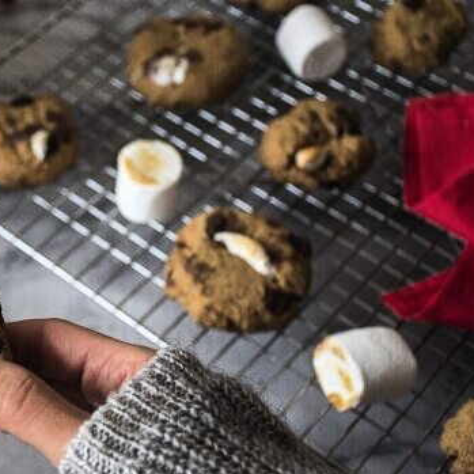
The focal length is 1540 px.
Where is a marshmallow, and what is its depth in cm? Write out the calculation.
Location: (364, 367)
Edge pixels: (315, 371), (416, 361)
Size in the image = √((416 - 315)² + (371 - 361)²) = 101 px
Actual size ≈ 2.9 cm
Depth = focal length · actual size / size in the image = 1540 · 2.9 / 101 = 44.2 cm
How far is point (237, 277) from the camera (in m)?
0.462
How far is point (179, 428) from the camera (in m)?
0.348
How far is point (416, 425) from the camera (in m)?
0.457
